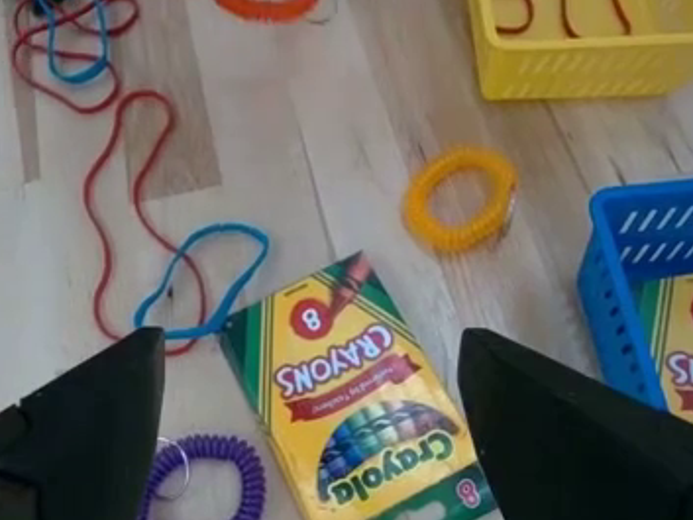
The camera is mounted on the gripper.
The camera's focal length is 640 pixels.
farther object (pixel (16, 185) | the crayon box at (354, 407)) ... Pixel (16, 185).
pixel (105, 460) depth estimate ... 2.9 inches.
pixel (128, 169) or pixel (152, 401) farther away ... Pixel (128, 169).
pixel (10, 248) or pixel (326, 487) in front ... Pixel (326, 487).
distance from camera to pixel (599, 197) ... 9.7 inches.
